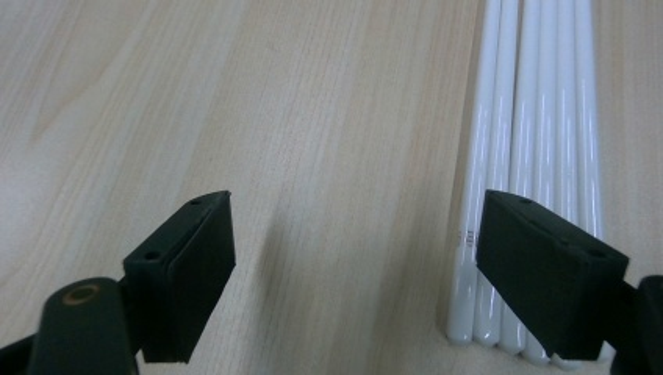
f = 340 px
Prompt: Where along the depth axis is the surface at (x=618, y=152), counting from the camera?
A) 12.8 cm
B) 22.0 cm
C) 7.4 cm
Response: A

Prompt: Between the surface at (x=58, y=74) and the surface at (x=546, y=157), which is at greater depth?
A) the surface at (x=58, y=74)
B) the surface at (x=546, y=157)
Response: A

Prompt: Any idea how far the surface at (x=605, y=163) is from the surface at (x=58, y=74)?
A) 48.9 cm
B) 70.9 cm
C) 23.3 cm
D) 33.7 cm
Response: C

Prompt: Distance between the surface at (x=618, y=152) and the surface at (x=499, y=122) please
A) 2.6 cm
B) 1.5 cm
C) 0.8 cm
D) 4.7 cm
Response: D

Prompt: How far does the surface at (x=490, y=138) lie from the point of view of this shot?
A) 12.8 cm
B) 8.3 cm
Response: A

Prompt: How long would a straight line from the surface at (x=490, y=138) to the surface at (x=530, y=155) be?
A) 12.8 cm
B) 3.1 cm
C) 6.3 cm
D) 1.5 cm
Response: D

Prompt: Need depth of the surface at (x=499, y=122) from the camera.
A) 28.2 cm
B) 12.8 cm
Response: B

